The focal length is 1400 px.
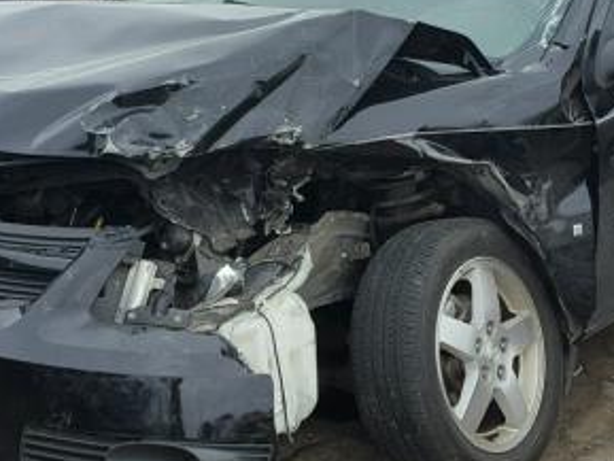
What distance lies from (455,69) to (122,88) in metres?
0.95

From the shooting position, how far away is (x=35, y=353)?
3.01 metres

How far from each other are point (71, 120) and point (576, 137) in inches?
54.7

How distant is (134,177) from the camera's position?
3.27m

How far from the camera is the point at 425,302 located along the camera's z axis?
338 centimetres

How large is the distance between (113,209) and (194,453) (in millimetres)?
738

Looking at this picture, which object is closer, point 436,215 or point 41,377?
point 41,377

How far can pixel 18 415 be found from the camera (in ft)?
10.0

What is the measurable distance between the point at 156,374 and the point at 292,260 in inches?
20.4

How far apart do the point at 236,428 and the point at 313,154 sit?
0.74m

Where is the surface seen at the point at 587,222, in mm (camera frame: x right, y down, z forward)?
(763, -24, 3835)

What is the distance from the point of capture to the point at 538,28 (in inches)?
155

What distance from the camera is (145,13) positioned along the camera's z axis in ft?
12.7

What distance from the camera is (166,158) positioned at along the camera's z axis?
319 cm

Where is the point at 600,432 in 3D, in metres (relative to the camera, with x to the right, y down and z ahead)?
(0.84, 0.58, 4.08)

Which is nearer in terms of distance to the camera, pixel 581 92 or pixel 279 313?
pixel 279 313

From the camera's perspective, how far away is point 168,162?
3.21m

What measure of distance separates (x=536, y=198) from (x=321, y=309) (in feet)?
2.15

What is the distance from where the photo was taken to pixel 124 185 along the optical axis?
137 inches

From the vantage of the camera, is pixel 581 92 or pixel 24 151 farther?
pixel 581 92

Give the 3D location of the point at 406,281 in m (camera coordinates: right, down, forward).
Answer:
(0.24, 0.12, 3.39)
